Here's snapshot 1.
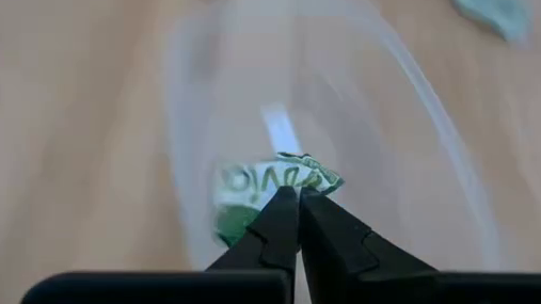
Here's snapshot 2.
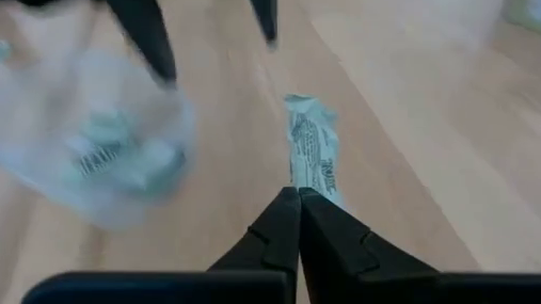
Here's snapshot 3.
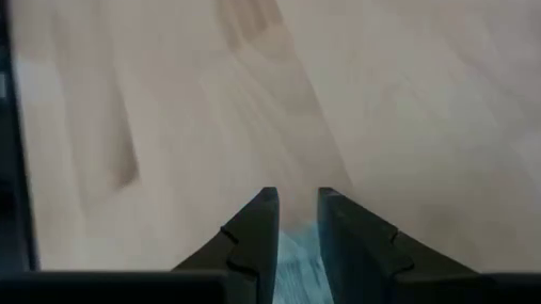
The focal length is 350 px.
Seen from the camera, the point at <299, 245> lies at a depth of 0.125 m.
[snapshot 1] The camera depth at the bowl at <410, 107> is 0.184 m.
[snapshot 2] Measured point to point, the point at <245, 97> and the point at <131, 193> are 0.116 m apart.
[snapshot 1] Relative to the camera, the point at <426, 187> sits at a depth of 0.166 m.
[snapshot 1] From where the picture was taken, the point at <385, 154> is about 0.172 m away.
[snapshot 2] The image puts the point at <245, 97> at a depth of 0.277 m.
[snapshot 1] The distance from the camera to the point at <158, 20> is 0.198 m.
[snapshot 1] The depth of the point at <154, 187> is 0.157 m.
